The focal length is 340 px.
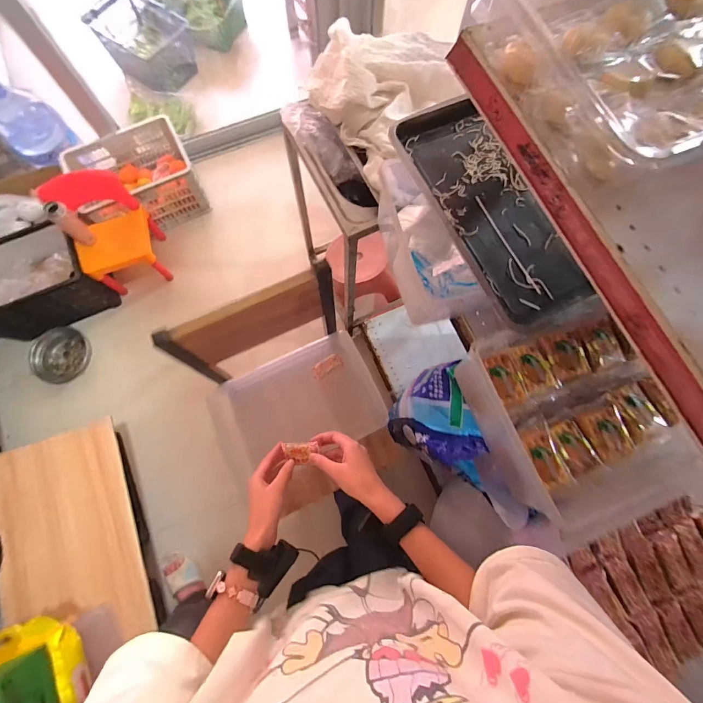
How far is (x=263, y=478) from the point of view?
52.4 centimetres

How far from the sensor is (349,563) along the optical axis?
30.34 inches

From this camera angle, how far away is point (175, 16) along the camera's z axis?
1.545 meters

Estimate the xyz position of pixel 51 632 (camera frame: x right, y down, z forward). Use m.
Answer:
(-0.701, 0.656, 0.788)

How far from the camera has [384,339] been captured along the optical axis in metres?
1.304

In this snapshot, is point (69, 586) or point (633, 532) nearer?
point (633, 532)

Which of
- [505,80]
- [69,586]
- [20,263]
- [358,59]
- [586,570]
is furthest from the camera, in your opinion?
[20,263]

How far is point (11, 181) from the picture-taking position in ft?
4.789

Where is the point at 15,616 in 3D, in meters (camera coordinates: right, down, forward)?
(-0.954, 0.752, 0.957)

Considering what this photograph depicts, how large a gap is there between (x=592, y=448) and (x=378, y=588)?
0.415m

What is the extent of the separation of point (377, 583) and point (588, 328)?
1.801 feet

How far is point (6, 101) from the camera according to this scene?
124.8cm

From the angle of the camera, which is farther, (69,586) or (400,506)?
(69,586)

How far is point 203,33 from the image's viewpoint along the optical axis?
5.248 ft

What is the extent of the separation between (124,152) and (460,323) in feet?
5.301

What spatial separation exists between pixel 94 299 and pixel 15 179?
66.2 centimetres

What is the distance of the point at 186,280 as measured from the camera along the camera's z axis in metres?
1.528

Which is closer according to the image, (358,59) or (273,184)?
(358,59)

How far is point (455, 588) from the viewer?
40.5 cm

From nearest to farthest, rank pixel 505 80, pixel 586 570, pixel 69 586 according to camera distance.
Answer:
pixel 505 80 < pixel 586 570 < pixel 69 586

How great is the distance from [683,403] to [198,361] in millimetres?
784

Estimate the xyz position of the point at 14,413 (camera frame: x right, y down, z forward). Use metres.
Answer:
(-1.295, 0.239, 1.294)

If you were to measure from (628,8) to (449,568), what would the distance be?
0.681 m
